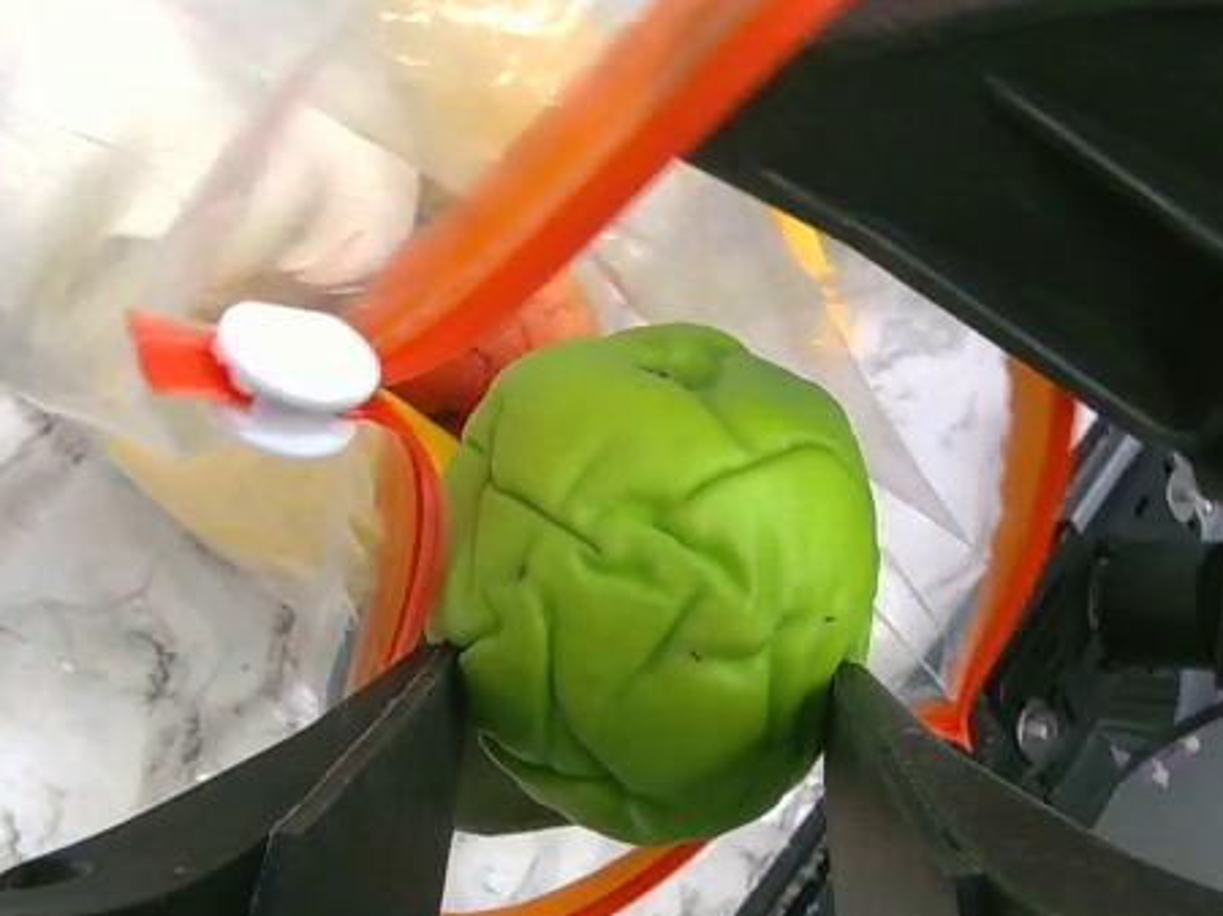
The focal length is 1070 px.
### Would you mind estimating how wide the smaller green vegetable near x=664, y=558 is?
The smaller green vegetable near x=664, y=558: about 5.5 cm.

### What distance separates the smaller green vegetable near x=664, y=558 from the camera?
About 12.5 cm.

